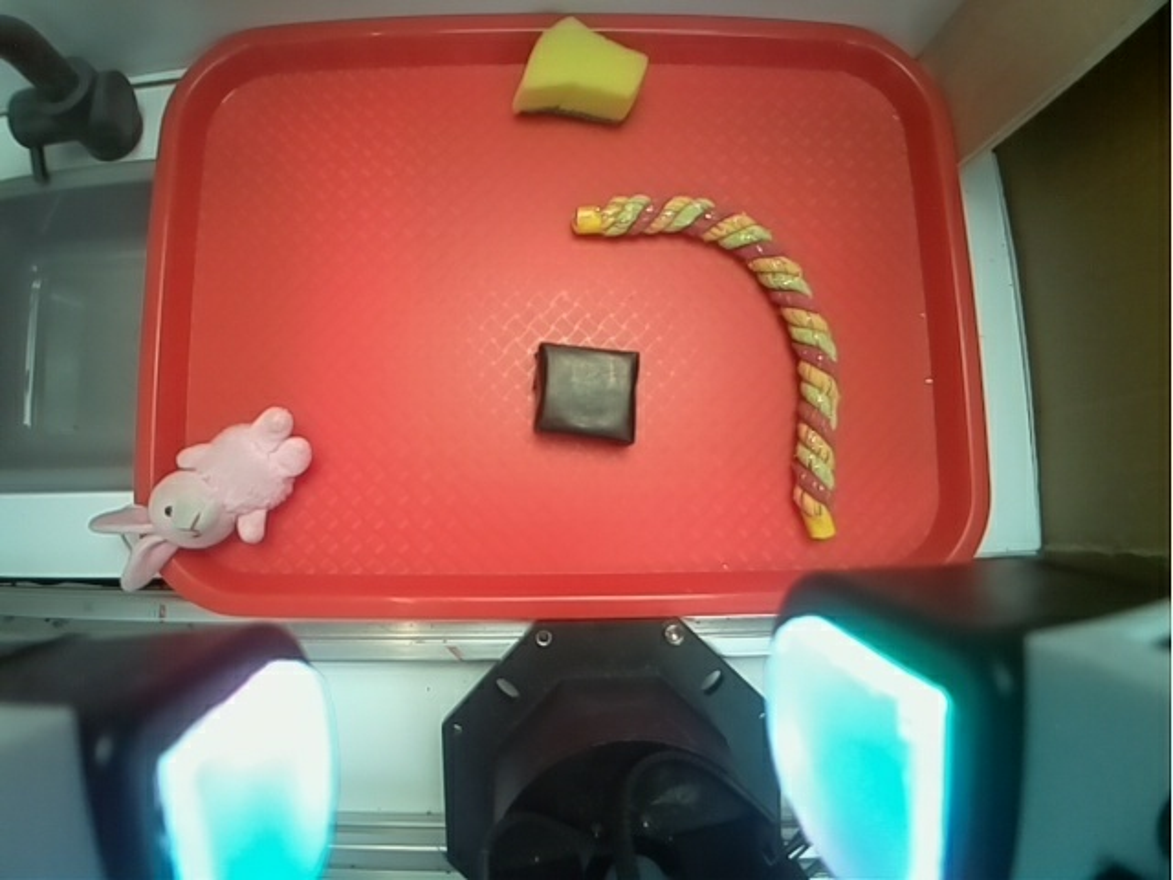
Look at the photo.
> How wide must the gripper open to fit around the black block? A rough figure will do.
roughly 4cm
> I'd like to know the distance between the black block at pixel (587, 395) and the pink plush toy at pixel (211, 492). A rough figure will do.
roughly 17cm
